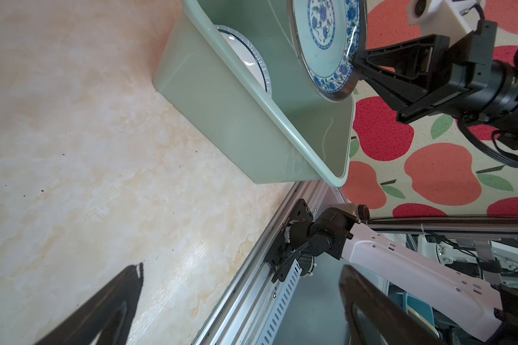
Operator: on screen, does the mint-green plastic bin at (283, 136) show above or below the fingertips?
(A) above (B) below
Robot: A
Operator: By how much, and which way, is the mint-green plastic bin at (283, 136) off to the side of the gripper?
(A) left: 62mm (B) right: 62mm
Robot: B
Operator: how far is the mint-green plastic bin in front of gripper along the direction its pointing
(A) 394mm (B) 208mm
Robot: B
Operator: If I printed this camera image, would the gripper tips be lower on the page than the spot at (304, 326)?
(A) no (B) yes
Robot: A
